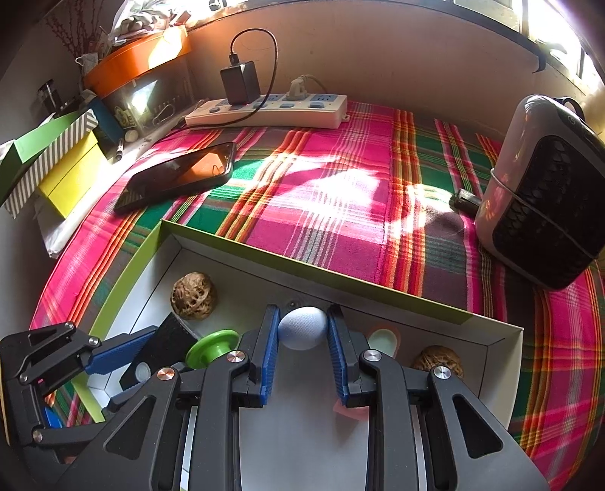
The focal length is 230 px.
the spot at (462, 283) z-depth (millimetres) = 135
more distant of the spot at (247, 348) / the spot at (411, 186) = spot at (411, 186)
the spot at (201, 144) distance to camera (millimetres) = 283
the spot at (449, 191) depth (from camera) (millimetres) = 186
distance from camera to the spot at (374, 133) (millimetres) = 252
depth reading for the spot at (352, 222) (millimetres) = 173
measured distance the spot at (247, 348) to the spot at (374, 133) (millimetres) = 275
